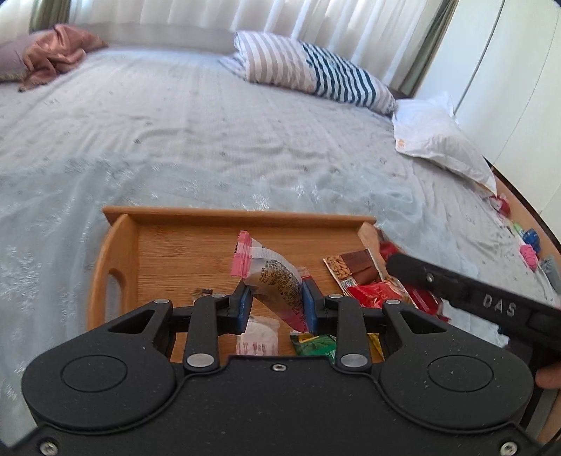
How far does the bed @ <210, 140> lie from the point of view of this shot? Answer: 448 mm
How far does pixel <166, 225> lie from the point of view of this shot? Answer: 267 mm
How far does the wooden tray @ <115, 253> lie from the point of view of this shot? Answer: 199 mm
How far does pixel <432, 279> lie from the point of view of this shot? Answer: 154 mm
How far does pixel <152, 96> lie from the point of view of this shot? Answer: 539 mm
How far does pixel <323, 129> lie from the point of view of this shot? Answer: 723 mm
